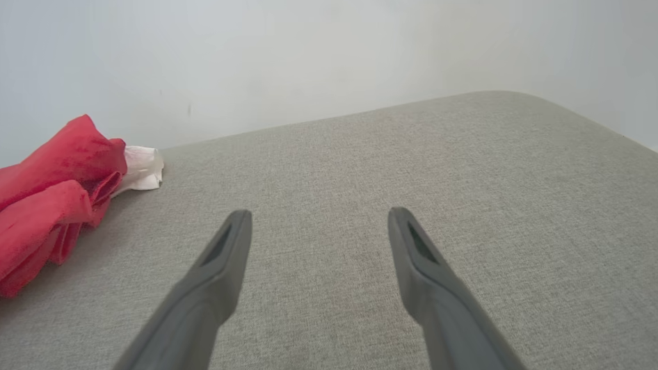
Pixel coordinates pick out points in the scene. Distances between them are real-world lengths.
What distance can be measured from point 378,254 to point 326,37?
44.1cm

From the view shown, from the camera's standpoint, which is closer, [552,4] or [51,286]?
[51,286]

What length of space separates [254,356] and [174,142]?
518 millimetres

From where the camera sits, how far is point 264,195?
0.287 metres

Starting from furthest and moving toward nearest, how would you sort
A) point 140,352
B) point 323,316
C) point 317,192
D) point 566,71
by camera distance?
point 566,71
point 317,192
point 323,316
point 140,352

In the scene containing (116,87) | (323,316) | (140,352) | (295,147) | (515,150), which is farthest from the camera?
(116,87)

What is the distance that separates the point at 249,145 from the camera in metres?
0.396

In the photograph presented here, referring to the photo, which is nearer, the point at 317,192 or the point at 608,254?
the point at 608,254

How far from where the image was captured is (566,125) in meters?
0.350

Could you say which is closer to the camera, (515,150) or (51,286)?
(51,286)

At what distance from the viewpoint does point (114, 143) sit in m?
0.275

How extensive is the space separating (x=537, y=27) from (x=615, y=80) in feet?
0.688

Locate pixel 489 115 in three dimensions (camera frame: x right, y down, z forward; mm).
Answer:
(180, -77, 383)

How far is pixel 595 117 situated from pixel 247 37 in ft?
2.196

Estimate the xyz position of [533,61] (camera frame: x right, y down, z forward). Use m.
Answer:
(0.361, -0.218, 0.605)

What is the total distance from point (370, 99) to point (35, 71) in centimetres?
53.5

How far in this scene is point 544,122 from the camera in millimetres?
358

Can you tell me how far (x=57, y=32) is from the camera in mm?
507

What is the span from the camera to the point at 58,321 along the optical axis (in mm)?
201

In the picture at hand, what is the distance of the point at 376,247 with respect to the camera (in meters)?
0.221

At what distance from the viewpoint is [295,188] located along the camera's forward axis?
291 millimetres

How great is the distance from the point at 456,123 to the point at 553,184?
5.47 inches

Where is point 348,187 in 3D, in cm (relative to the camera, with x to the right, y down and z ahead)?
(1.7, 0.2, 28.1)
